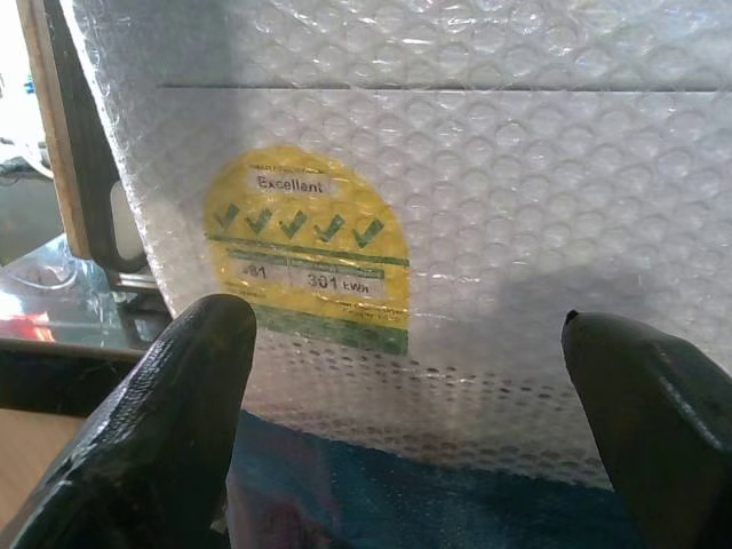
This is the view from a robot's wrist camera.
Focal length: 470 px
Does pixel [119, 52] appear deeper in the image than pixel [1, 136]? No
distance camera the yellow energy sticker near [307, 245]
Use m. 0.169 meters
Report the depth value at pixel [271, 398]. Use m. 0.232 meters
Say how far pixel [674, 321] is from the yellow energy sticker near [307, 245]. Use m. 0.122 meters
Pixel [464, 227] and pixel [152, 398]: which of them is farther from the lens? Pixel [464, 227]
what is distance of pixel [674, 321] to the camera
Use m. 0.145 meters
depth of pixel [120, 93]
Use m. 0.154 meters
